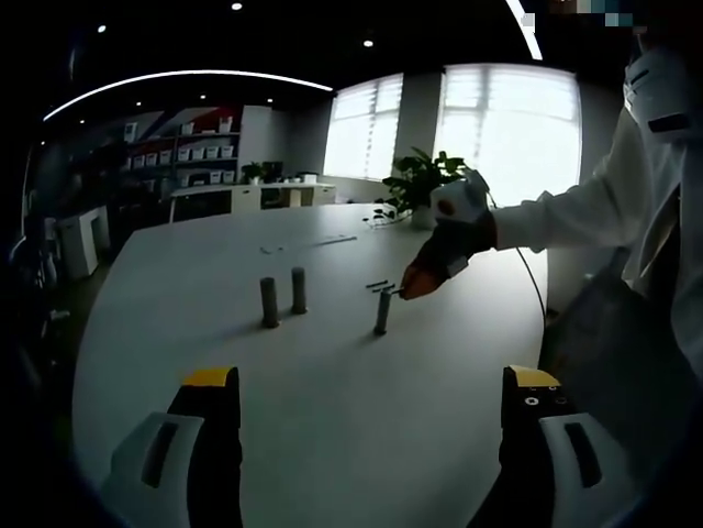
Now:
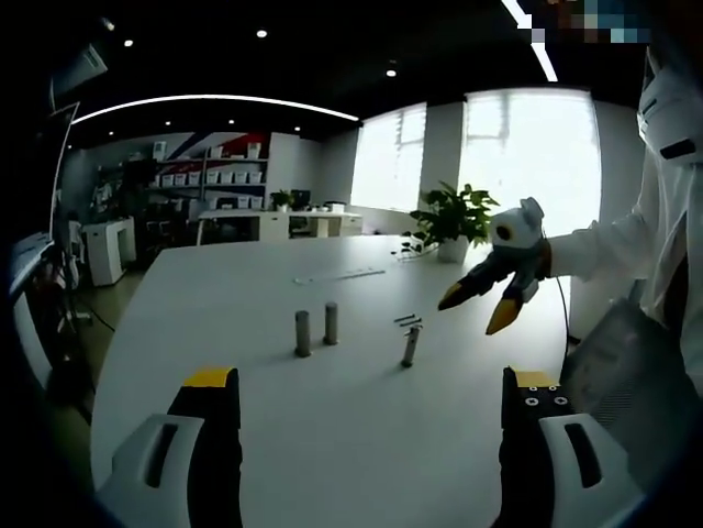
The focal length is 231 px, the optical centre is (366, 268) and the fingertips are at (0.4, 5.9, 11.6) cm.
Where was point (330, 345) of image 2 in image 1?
[298, 314]
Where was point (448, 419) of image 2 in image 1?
[426, 390]
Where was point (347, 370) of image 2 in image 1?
[318, 339]
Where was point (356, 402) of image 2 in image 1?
[327, 373]
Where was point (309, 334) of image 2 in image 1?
[276, 303]
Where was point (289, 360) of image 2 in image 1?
[257, 331]
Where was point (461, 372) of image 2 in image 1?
[437, 340]
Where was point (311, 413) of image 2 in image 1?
[280, 387]
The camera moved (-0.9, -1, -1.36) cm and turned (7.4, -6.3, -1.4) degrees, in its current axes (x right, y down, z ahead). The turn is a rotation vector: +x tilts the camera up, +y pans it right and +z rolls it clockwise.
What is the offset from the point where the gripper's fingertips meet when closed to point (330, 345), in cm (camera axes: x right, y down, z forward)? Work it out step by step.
In image 1: (298, 314)
Lens distortion: small
With the camera's turn undone = (298, 314) rotated by (-7.4, 6.3, 1.4) degrees = (322, 343)
Parallax in x = 322 - 330 = -8 px, too small to triangulate
Depth ≈ 33.9 cm
Right of the camera ≈ -5.6 cm
Down from the camera ≈ 11.9 cm
From the fingertips = (right, down, depth) - fingertips = (-5.6, 11.9, 33.9) - (0.4, 5.9, 11.6) = (-6.0, 6.0, 22.3) cm
Between the fingers? no
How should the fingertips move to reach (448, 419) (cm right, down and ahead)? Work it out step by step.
In image 1: (426, 390)
Lens distortion: too large to triangulate
Depth ≈ 21.0 cm
Right of the camera ≈ 9.4 cm
Down from the camera ≈ 17.2 cm
From the fingertips = (right, down, depth) - fingertips = (9.4, 17.2, 21.0) - (0.4, 5.9, 11.6) = (9.0, 11.3, 9.4) cm
Between the fingers? no
